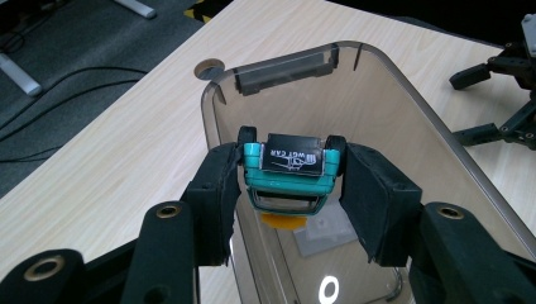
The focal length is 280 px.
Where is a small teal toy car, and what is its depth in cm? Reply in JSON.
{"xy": [291, 167], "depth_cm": 9.9}
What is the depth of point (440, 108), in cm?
36.4
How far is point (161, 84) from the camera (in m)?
0.429
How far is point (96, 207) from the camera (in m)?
0.328
